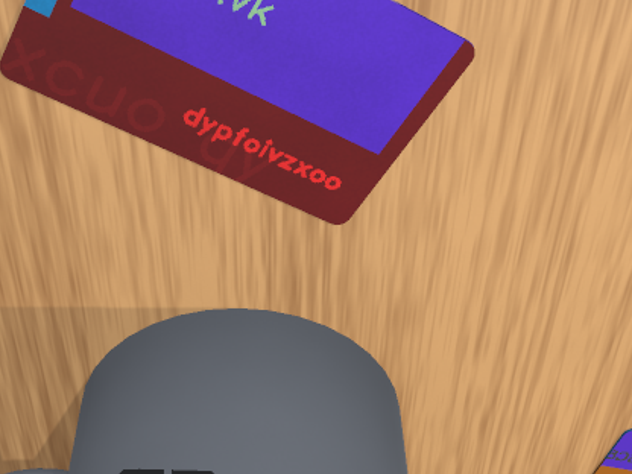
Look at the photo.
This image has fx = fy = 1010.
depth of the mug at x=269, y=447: 22.2 cm
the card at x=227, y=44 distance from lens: 20.8 cm
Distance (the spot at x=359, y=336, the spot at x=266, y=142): 6.6 cm
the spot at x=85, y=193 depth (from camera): 23.2 cm
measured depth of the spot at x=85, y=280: 24.8 cm
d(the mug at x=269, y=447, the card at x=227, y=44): 8.8 cm
